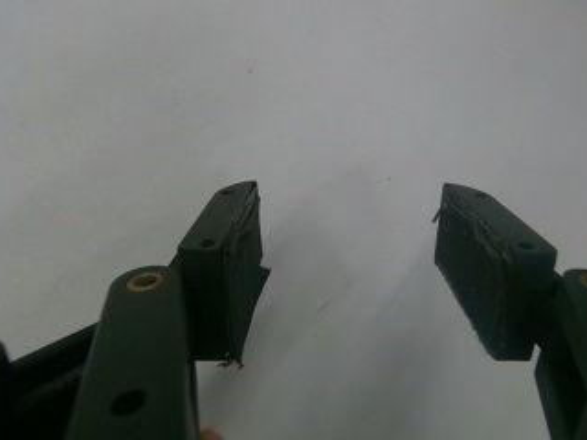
From where the picture was taken, pixel (200,248) is about seven centimetres away.
Pixel (13,200) has a depth from the camera of thirteen centimetres.
Judging by eye, pixel (564,140) is fifteen centimetres from the camera.
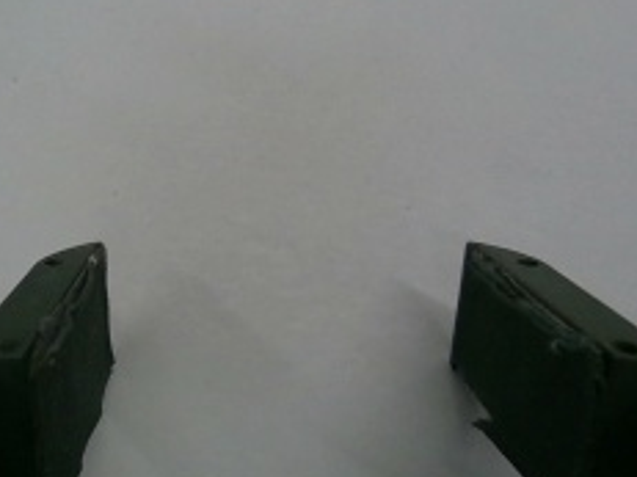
From where the picture was taken, pixel (390,425) is about eleven centimetres away.
Pixel (343,147) has a depth from the camera of thirteen centimetres.
Judging by eye, pixel (456,95) is fourteen centimetres from the camera.
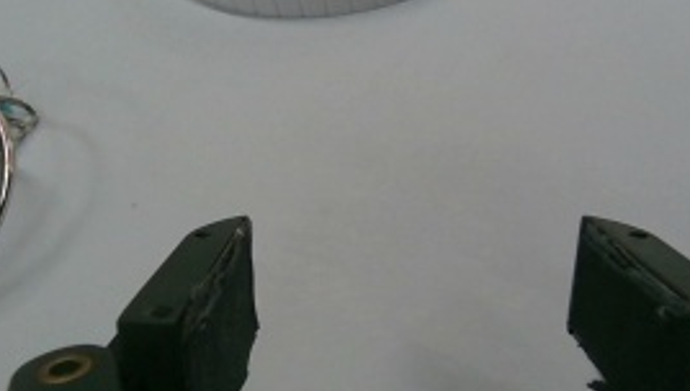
From where the picture was taken, pixel (343,189) is about eighteen centimetres away.
Pixel (596,304) has a depth from the camera of nine centimetres.
Judging by eye, pixel (297,160) is nineteen centimetres from the camera.
